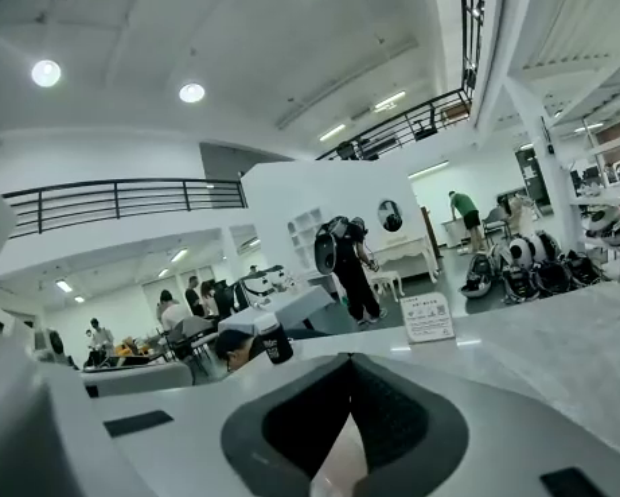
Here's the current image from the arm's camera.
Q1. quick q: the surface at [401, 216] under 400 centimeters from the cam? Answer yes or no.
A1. Yes.

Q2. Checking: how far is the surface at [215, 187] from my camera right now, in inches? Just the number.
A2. 189.9

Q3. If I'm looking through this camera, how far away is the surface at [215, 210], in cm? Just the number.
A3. 466.6

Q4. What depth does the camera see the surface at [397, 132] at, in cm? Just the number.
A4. 427.4

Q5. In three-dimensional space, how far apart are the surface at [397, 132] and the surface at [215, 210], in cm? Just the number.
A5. 469.3

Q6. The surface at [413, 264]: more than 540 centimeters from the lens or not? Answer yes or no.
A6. No.

